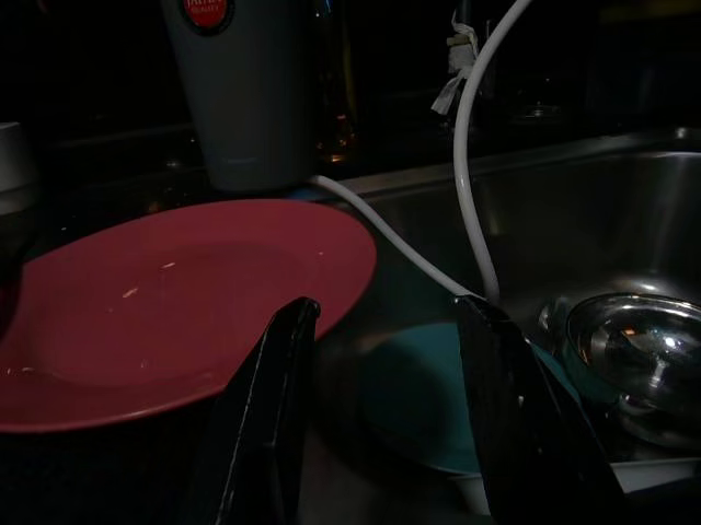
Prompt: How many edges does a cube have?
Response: 12 edges

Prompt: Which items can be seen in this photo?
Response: Plates, a metal bowl, a sink, a white hose, a grey container

Prompt: What's the camera depth reading for the pink plate at pixel (x=164, y=301)? A rough figure will do. Use a full sentence.
Response: The z-distance from the camera to the pink plate at pixel (x=164, y=301) is 26 cm.

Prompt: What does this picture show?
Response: A dimly lit kitchen sink area with a reddish-pink plate held near the gripper's fingers, and a teal dish and a shiny metal bowl in the sink.

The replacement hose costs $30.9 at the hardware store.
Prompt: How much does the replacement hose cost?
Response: $30.9

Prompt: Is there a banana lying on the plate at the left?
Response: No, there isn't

